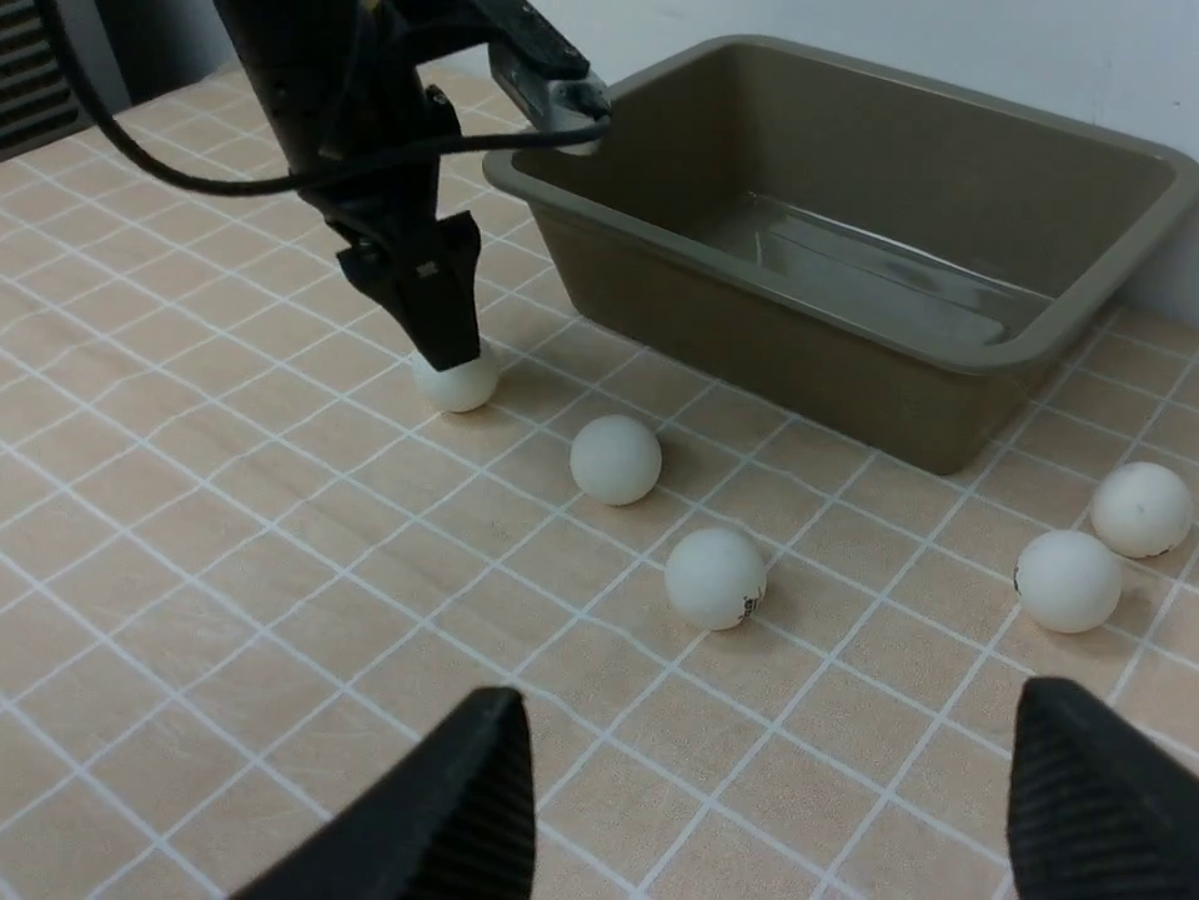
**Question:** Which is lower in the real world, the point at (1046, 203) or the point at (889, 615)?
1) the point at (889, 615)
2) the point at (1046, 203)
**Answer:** 1

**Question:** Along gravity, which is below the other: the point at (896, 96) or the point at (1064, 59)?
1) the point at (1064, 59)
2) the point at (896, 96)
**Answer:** 2

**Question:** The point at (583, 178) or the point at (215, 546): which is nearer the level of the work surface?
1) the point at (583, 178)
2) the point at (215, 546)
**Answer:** 2

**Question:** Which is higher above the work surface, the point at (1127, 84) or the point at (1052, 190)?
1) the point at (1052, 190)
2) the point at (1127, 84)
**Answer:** 2

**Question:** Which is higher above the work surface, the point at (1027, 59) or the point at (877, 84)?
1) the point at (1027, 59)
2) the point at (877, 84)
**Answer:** 1

